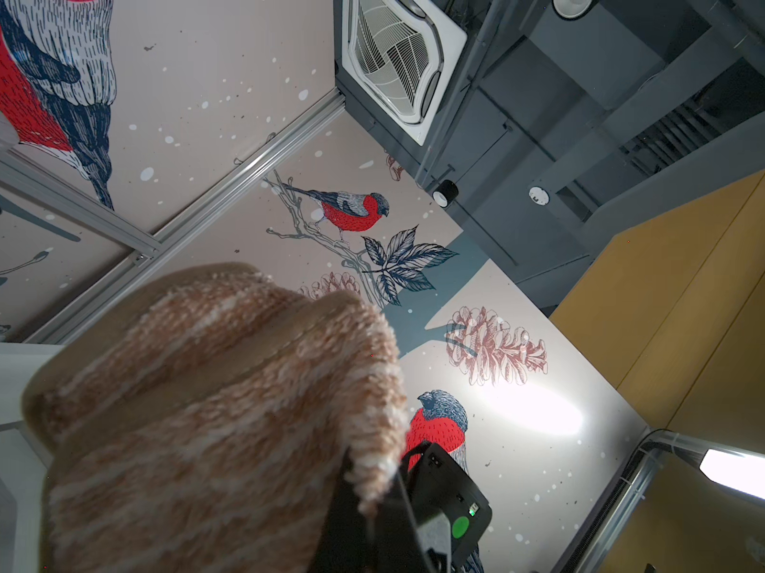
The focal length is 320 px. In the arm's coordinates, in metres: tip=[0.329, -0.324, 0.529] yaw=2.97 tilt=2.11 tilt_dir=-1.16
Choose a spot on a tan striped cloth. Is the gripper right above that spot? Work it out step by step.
Tan striped cloth: at (200, 410)
Going straight down, the gripper lands at: (313, 537)
Gap right in the picture ≈ -0.048 m
Gap up in the picture ≈ -0.001 m
Picture right, in the arm's axes = (cos(yaw), sin(yaw)) = (cos(2.97), sin(2.97)) = (-0.985, 0.171)
Picture up, in the arm's axes = (-sin(yaw), cos(yaw)) = (-0.171, -0.985)
Move = gap right × picture right + gap up × picture up = -0.048 × (-0.985, 0.171) + (-0.001) × (-0.171, -0.985) = (0.047, -0.007) m
Target = tip + move = (0.329, -0.324) + (0.047, -0.007) = (0.376, -0.331) m
Distance to move = √(0.047² + (-0.007)²) = 0.048 m
Lined up (within 0.02 m)? 0.048 ≥ 0.02, so no
